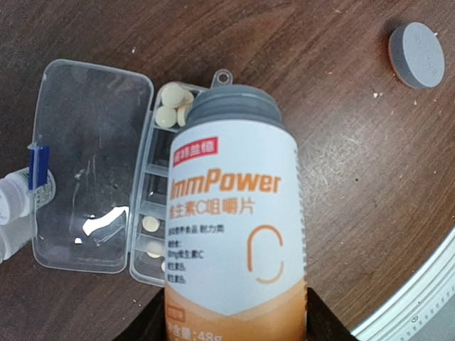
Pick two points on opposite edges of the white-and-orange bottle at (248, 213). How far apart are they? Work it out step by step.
Real size ~ 4.4 cm
Endpoints: (167, 213), (302, 213)
Apparent size = 302 - 167 = 135 px
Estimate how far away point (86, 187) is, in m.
0.143
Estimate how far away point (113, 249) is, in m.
0.155
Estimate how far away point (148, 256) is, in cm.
15.4
